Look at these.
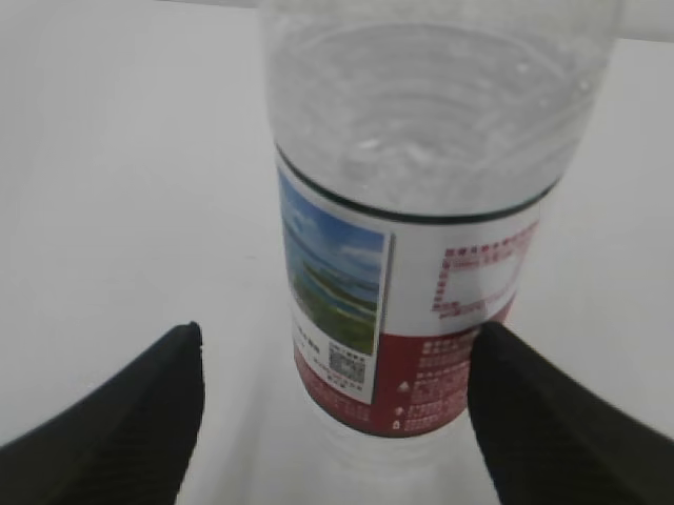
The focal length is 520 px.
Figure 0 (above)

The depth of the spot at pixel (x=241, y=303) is 0.23 m.
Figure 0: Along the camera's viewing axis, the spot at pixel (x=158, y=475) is 0.09 m out.
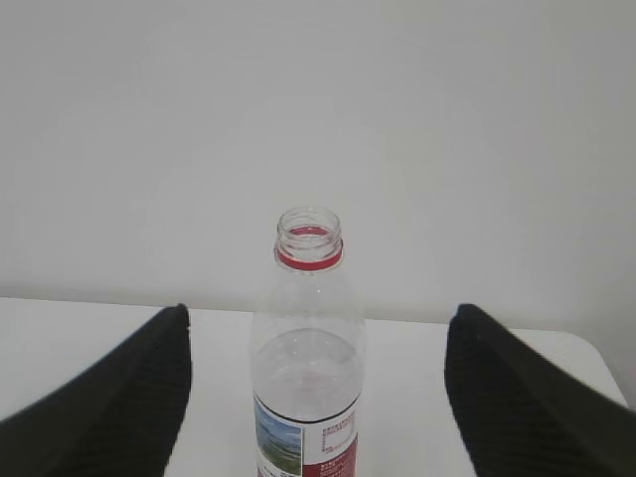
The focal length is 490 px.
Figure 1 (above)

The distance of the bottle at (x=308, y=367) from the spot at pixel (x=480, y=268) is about 0.26 m.
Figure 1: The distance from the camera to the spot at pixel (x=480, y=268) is 0.45 m.
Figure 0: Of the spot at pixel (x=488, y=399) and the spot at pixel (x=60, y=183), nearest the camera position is the spot at pixel (x=488, y=399).
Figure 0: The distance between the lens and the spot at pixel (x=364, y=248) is 0.10 m.
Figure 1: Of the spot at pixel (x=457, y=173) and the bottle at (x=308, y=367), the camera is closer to the bottle at (x=308, y=367).
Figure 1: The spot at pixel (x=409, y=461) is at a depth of 0.36 m.
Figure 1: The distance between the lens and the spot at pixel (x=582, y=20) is 0.33 m.
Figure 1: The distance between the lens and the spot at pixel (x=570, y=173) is 0.40 m.
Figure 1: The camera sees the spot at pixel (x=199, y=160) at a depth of 0.41 m.
